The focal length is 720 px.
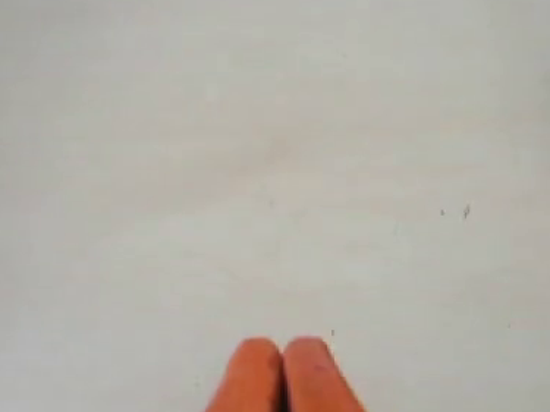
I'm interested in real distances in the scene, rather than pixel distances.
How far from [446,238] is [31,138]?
216mm

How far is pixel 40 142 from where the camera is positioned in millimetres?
374

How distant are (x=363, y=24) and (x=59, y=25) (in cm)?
17.6

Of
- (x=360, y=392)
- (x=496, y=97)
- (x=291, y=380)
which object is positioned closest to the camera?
(x=291, y=380)

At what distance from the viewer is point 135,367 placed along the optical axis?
0.308 m

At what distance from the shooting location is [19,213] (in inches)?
13.80

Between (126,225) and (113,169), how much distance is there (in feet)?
0.114

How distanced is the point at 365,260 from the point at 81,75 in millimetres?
189

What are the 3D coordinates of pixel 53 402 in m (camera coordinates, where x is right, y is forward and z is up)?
(-0.092, 0.300, -0.081)

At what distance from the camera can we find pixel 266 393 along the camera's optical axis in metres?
0.096

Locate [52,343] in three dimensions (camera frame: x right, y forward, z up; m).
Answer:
(-0.097, 0.314, -0.060)

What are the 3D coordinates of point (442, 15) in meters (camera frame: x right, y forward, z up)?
(0.097, 0.419, 0.111)

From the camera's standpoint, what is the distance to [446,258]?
1.093 feet

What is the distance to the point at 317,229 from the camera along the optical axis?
1.126 feet

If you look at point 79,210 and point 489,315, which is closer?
point 489,315

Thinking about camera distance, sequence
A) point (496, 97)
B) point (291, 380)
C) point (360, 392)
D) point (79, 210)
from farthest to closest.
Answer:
point (496, 97) → point (79, 210) → point (360, 392) → point (291, 380)

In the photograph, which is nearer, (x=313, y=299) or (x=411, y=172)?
(x=313, y=299)

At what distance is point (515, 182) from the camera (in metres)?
0.355

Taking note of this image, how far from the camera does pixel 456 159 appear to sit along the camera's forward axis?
0.364m

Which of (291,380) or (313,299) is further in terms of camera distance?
(313,299)

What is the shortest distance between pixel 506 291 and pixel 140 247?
0.169 meters

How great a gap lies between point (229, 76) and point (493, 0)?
0.163 metres

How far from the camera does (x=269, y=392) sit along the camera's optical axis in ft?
0.315
